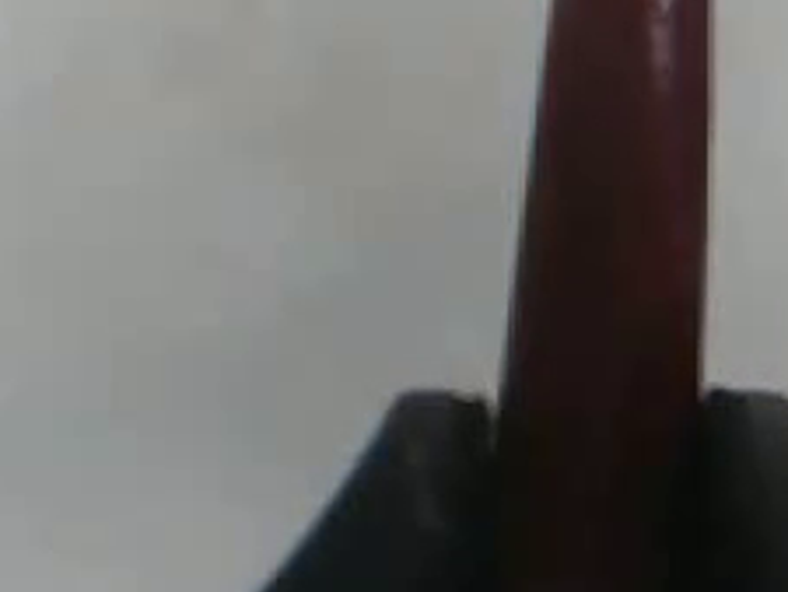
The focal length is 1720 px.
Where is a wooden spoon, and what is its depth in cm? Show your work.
Position in the image: (607, 288)
Edges: (546, 55), (710, 68)
Span in pixels = √((710 − 546)² + (68 − 55)²) = 165 px
Real span ≈ 1.1 cm
Depth = focal length × real span ÷ span in pixels = 1720 × 1.1 ÷ 165 = 11.5 cm
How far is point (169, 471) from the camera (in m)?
0.290
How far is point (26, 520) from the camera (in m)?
0.275
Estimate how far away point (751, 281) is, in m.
0.377
